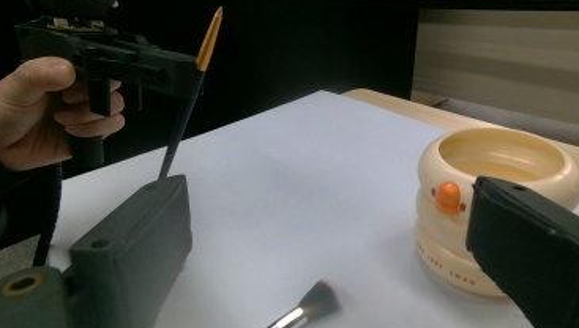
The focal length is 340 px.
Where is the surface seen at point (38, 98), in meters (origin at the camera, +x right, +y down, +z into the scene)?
(-0.172, -0.045, 0.238)

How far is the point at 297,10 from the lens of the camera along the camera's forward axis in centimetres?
123.2

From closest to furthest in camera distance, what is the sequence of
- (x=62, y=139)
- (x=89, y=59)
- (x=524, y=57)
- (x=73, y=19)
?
(x=89, y=59), (x=73, y=19), (x=62, y=139), (x=524, y=57)

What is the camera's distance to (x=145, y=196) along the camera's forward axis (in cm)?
8.3

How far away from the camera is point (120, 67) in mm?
219

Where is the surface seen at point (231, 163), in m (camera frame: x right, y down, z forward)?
(-0.082, -0.001, 0.484)

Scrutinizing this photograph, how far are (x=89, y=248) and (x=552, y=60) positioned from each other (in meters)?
1.62

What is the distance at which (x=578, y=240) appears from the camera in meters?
0.06

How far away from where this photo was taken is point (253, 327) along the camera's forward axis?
256 mm

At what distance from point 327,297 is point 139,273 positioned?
0.683 ft

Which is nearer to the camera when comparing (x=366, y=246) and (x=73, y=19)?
(x=73, y=19)

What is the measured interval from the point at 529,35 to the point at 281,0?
95.4cm

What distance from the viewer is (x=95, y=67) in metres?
0.22

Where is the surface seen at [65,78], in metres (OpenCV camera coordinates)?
(-0.141, -0.054, 0.218)

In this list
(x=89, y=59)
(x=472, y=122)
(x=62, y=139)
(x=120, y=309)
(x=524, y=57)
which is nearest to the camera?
(x=120, y=309)

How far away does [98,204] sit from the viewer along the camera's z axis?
43.7cm

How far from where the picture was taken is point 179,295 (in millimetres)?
293

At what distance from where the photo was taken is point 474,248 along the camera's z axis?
9.2 centimetres

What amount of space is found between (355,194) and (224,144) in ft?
0.80

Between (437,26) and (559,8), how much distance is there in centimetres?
72.5

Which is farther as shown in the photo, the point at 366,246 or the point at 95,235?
the point at 366,246

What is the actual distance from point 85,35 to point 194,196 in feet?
0.74

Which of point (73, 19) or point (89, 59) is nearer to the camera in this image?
point (89, 59)
